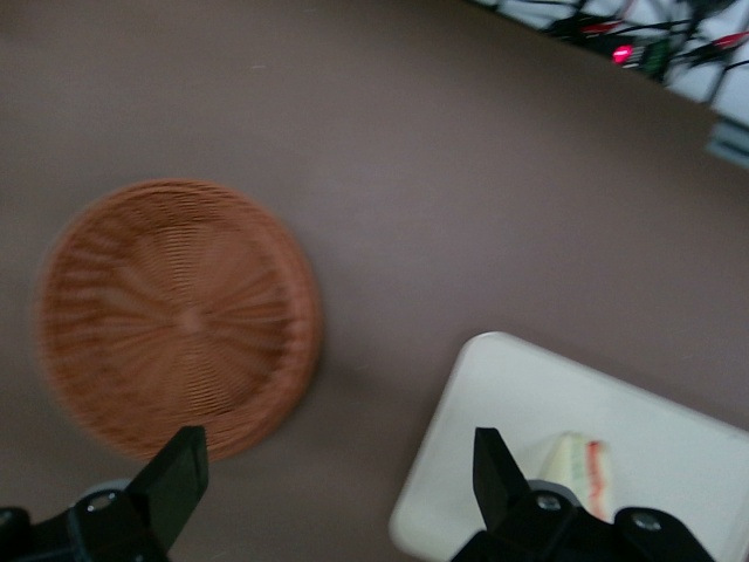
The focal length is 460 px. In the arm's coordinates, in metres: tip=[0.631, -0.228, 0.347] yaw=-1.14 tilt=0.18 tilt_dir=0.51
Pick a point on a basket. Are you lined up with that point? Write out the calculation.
Basket: at (178, 313)
Where the gripper would land: (370, 336)
Offset right in the picture ~ -0.213 m
Offset up in the picture ~ 0.028 m
Picture right, in the arm's axes = (cos(yaw), sin(yaw)) = (cos(-1.14), sin(-1.14)) = (0.418, -0.909)
Picture up, in the arm's axes = (-sin(yaw), cos(yaw)) = (0.909, 0.418)
Move = offset right * picture right + offset up * picture up = -0.213 * (0.418, -0.909) + 0.028 * (0.909, 0.418) = (-0.064, 0.205) m
Goal = tip + move = (0.631, -0.228) + (-0.064, 0.205) = (0.567, -0.023) m
Distance to move = sqrt((-0.064)**2 + 0.205**2) = 0.215 m
Lined up (within 0.02 m)? 0.215 >= 0.02, so no
